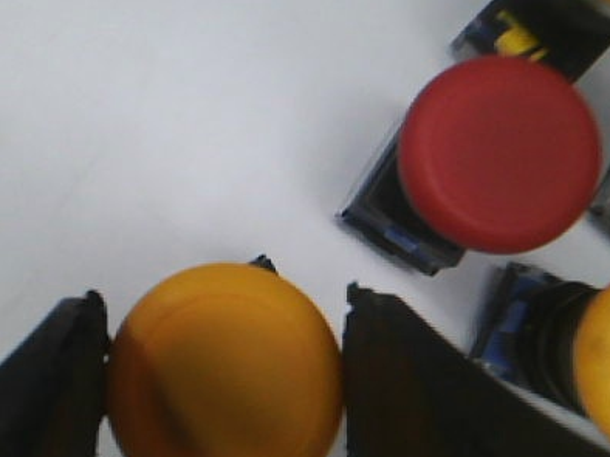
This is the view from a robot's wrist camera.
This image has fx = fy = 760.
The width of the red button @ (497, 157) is 1.5 inches.
